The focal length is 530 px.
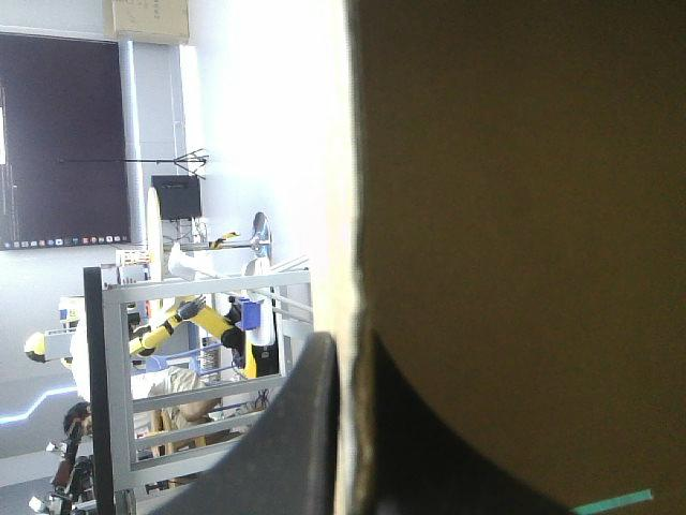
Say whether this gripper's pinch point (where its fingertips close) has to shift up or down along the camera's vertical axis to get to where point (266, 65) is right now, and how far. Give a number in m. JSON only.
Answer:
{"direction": "up", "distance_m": 0.843}

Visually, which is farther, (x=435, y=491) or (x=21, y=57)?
(x=21, y=57)

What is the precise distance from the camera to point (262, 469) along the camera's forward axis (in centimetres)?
6.8

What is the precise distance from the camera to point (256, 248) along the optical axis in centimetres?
263.3

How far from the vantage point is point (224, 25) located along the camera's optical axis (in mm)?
3191

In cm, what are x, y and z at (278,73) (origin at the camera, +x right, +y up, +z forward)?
(-28.4, 73.9, 249.4)

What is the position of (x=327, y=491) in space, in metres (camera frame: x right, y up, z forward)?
(-0.001, -0.032, 0.065)

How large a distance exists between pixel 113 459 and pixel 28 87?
2.847m

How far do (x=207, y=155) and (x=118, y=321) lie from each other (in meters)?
2.476

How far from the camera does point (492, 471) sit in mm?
66

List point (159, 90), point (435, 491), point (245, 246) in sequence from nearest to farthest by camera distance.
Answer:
point (435, 491) < point (245, 246) < point (159, 90)

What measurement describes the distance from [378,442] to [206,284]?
1350 millimetres

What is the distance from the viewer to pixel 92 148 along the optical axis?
3349 millimetres

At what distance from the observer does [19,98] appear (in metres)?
3.226

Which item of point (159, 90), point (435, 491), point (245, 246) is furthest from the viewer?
point (159, 90)

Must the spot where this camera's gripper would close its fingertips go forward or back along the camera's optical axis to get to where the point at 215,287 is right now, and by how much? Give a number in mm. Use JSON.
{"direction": "forward", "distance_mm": 1264}

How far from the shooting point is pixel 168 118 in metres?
3.584

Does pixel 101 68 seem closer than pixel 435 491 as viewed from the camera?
No

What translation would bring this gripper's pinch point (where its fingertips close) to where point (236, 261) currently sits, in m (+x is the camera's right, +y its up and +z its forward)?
(-0.524, -0.124, 2.584)

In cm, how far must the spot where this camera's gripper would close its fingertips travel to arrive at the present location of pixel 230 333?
225.0

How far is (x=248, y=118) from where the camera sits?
2852 millimetres

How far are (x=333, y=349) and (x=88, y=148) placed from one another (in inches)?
142.99

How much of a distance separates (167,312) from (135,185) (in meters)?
1.447

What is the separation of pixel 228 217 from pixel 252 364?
46.34 inches

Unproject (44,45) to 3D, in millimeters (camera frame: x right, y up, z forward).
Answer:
(-1828, 1153, 3330)

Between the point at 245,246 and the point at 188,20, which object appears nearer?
the point at 245,246

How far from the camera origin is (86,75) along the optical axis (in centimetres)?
340.4
